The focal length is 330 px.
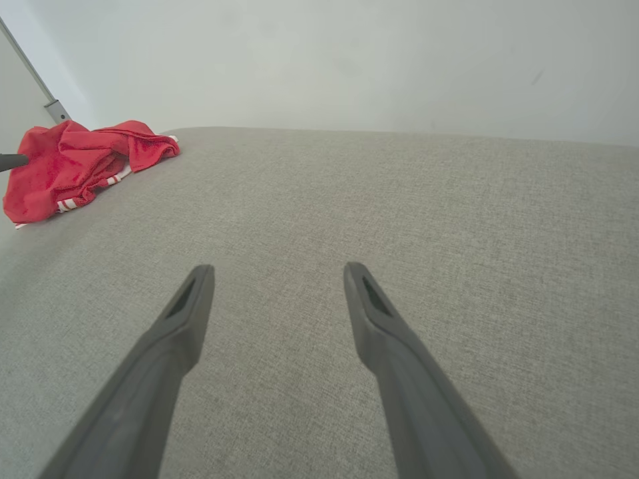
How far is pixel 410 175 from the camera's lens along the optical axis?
0.292m

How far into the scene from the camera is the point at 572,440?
5.15 inches

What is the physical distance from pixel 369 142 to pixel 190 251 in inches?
8.81

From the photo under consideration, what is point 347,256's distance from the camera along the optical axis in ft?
0.750

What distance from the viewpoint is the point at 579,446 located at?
0.424ft

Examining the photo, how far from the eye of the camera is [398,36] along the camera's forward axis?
1.548ft

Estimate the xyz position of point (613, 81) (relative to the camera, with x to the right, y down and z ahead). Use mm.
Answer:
(337, -181, 395)

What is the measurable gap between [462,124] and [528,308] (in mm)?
400

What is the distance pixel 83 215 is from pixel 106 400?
402 mm

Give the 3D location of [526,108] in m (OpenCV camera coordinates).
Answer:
(0.272, -0.172, 0.454)

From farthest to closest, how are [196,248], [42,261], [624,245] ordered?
[42,261], [196,248], [624,245]

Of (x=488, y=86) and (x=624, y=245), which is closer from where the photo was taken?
(x=624, y=245)

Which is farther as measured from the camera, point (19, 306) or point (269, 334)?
point (19, 306)

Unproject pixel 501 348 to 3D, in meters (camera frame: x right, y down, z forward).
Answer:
(0.090, 0.055, 0.163)

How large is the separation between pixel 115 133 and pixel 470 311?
0.477m

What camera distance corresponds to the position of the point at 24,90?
82.1cm

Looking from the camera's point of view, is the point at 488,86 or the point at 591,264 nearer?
the point at 591,264

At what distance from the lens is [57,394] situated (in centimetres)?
19.9

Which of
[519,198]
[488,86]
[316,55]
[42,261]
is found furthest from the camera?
[316,55]

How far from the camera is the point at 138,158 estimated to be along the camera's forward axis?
427 millimetres

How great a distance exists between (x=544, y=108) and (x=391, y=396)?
0.506 meters

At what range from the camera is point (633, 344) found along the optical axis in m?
0.154

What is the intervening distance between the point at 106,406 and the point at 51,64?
4.009ft
